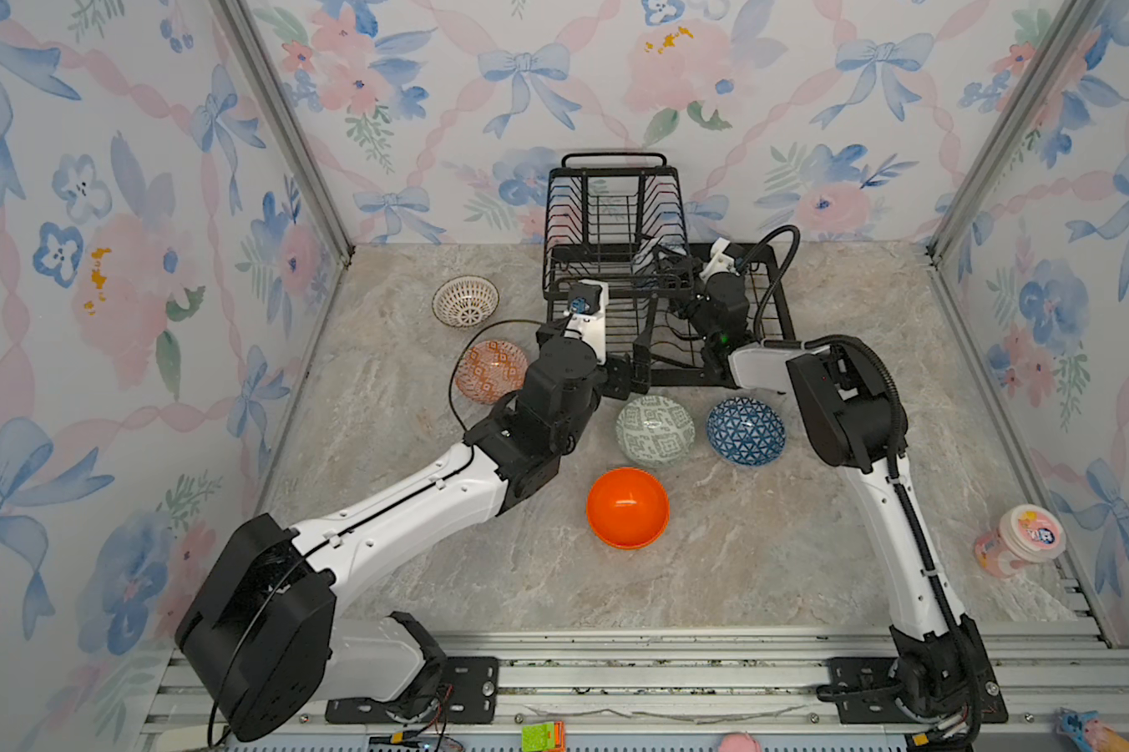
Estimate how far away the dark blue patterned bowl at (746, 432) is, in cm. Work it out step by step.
Actual span ~ 12.0 cm
Endpoints: (705, 432), (786, 432)
Apparent span = 786 - 705 = 81 px
Focal length ~ 620 px
Depth = focal length * actual span / apparent span = 620 * 12.0 / 81 = 91.9 cm
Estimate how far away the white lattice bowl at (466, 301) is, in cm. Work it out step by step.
Actual span ~ 11.7 cm
Endpoints: (432, 301), (499, 301)
Apparent span = 499 - 432 = 67 px
Depth = focal length * actual span / apparent span = 620 * 11.7 / 67 = 108.3 cm
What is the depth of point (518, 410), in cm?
62.1
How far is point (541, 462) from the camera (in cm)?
59.8
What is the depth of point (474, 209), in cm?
119.4
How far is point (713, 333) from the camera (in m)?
0.939
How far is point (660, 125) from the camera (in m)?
1.055
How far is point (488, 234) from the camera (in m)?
1.227
